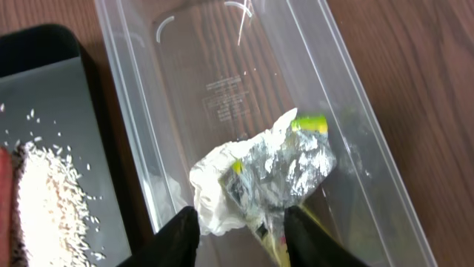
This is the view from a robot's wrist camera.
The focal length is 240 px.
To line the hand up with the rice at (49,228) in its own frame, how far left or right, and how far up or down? 16.3 cm to the left; 9.2 cm down
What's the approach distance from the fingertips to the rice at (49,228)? 7.8 cm
